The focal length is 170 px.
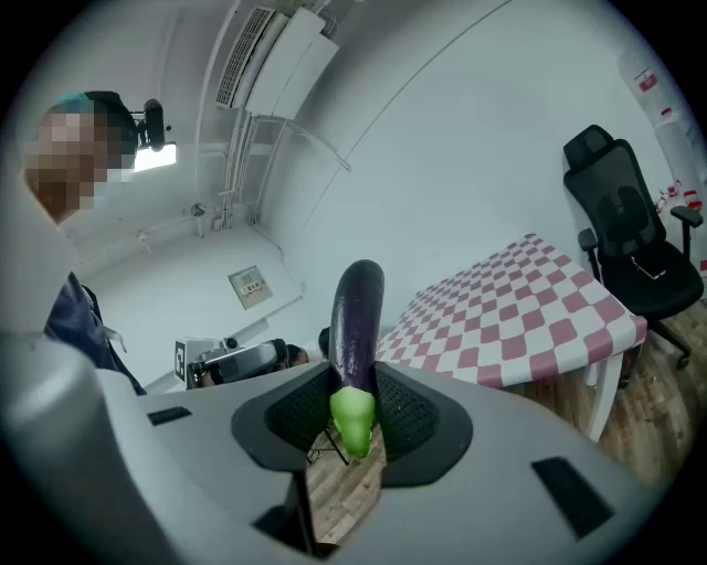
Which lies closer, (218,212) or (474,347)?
(474,347)

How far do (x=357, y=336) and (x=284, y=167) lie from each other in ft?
7.89

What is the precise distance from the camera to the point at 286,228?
224.3 centimetres

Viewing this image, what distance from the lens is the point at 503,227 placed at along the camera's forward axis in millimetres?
841

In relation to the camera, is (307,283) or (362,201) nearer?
(362,201)

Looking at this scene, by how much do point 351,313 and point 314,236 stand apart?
1.99 metres

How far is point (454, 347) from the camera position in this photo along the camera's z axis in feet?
1.66

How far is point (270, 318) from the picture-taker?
2154 millimetres

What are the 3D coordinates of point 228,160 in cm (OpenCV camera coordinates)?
(-141.1, -135.3, 136.2)

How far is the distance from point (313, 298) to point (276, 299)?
54.4 centimetres

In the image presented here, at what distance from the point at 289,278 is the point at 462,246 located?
232.4 centimetres

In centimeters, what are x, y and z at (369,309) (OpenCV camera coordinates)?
(1.1, 2.0, 11.4)

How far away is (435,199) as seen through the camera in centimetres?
104.5

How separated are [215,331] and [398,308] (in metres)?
2.17

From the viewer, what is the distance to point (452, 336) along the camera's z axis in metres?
0.57

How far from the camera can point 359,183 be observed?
1.35 m

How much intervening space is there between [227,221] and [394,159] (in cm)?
245.4

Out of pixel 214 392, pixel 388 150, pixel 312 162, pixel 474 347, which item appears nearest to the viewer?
pixel 214 392

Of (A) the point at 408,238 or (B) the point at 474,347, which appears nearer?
(B) the point at 474,347

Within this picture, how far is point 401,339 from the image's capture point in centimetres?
83.2

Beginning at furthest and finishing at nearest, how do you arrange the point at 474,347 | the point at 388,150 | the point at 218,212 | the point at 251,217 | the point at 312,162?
the point at 251,217, the point at 218,212, the point at 312,162, the point at 388,150, the point at 474,347

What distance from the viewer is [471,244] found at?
1016 millimetres

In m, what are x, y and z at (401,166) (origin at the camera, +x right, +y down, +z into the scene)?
(0.364, -0.864, 1.085)
